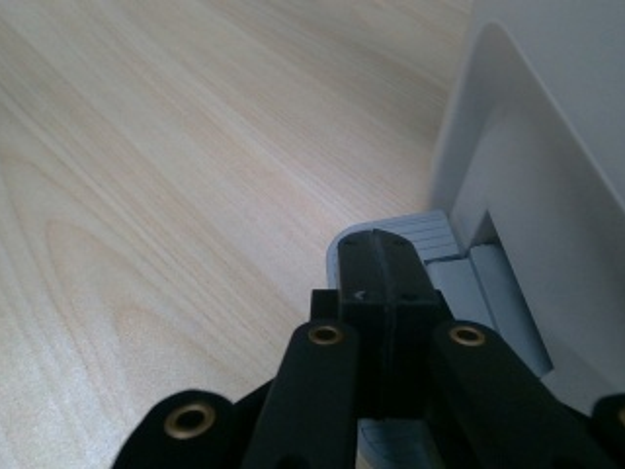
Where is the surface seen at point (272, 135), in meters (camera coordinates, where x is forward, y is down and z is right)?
(0.167, -0.039, -0.016)

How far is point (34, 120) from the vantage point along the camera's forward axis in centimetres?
16.8

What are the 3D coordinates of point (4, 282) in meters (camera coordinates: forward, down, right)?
(0.127, 0.014, -0.090)

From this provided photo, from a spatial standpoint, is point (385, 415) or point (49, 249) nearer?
point (385, 415)

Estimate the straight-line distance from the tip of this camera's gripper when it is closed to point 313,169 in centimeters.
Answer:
5.6

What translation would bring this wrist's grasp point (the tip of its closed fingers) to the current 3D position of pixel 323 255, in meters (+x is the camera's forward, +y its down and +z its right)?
(0.023, 0.000, -0.009)

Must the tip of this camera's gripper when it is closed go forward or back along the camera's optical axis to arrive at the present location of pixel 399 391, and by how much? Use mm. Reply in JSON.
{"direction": "back", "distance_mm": 38}

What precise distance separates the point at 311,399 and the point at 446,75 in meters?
0.181

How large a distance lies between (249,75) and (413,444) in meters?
0.164

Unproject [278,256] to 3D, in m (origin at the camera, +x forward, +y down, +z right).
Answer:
(0.134, 0.007, -0.011)

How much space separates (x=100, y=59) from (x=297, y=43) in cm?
9.0

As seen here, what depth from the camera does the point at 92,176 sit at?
15.2 centimetres

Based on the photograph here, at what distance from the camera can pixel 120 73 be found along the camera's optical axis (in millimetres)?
187

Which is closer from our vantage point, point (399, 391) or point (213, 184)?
point (399, 391)

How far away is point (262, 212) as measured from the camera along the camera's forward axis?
14.5 cm

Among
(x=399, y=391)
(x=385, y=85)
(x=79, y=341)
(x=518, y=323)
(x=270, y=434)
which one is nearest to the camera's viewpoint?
(x=270, y=434)

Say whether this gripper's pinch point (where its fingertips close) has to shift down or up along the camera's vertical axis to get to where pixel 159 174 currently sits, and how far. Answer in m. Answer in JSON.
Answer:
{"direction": "up", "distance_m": 0.028}

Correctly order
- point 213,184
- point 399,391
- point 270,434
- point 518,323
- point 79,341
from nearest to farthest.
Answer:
point 270,434
point 399,391
point 518,323
point 79,341
point 213,184

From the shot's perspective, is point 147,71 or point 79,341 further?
point 147,71

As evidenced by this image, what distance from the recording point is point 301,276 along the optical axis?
5.13 inches

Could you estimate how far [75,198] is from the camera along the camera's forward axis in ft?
0.479

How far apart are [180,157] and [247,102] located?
0.040 meters

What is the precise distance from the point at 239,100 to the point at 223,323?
10.0cm

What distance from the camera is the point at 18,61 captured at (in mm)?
191

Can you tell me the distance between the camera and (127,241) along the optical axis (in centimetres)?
13.6

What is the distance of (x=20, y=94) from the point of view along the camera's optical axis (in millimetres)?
177
